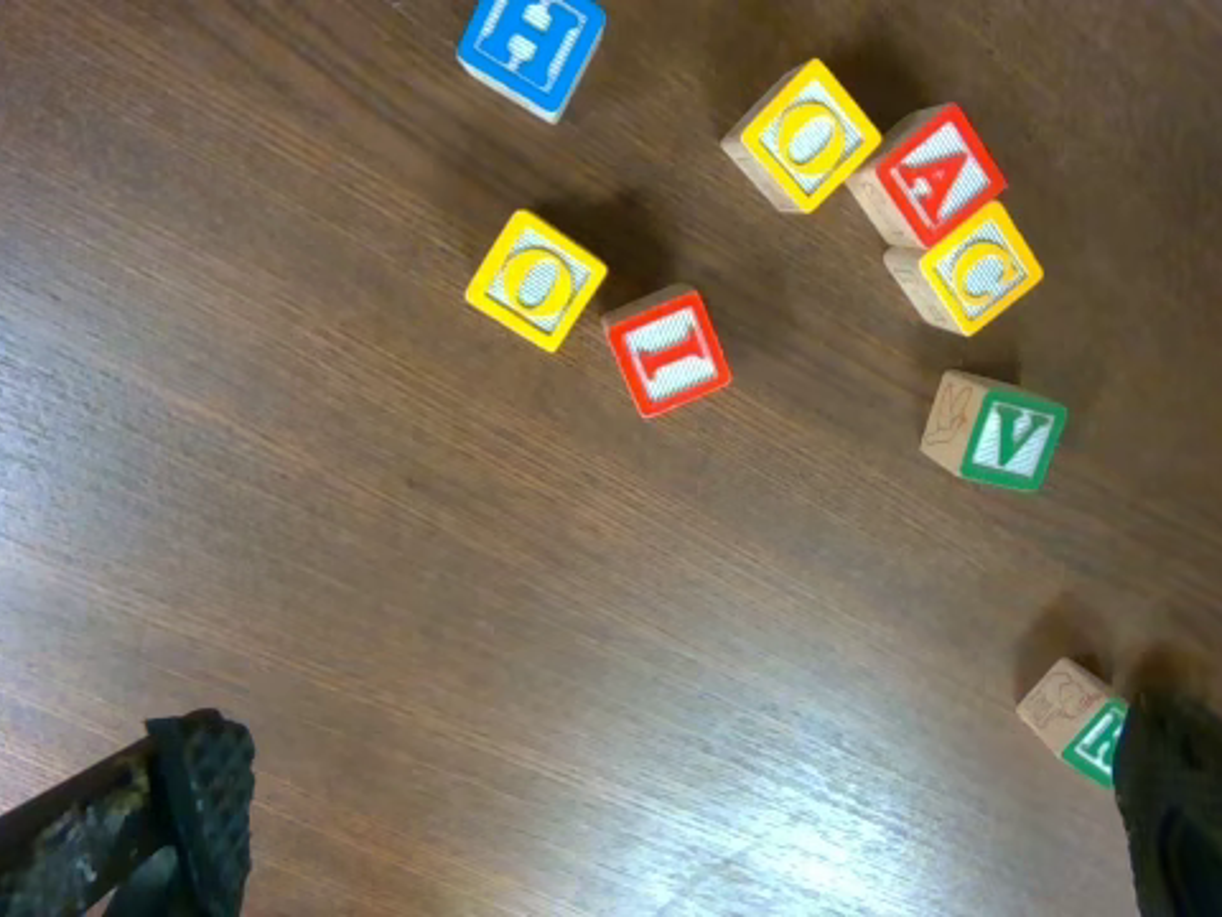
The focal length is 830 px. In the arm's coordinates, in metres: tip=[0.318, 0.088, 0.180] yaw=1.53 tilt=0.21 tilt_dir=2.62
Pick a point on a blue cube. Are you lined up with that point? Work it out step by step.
Blue cube: at (530, 42)
Going straight down, the gripper lands at: (599, 408)
Gap right in the picture: about -0.019 m
Gap up in the picture: about 0.106 m
Picture right, in the arm's axes = (cos(yaw), sin(yaw)) = (cos(1.53), sin(1.53)) = (0.041, 0.999)
Picture up, in the arm's axes = (-sin(yaw), cos(yaw)) = (-0.999, 0.041)
Move = gap right * picture right + gap up * picture up = -0.019 * (0.041, 0.999) + 0.106 * (-0.999, 0.041) = (-0.107, -0.015) m
Target = tip + move = (0.318, 0.088) + (-0.107, -0.015) = (0.211, 0.073) m
Distance to move = sqrt((-0.107)^2 + (-0.015)^2) = 0.108 m
Lined up (within 0.02 m)? 0.108 >= 0.02, so no
